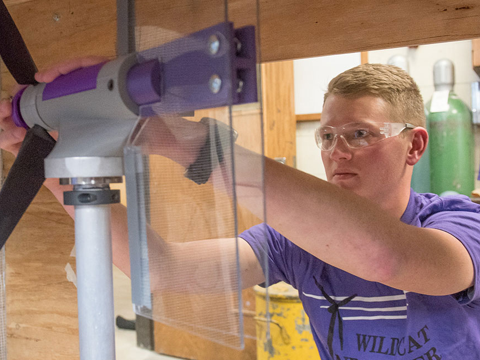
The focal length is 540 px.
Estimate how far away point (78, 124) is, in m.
0.489
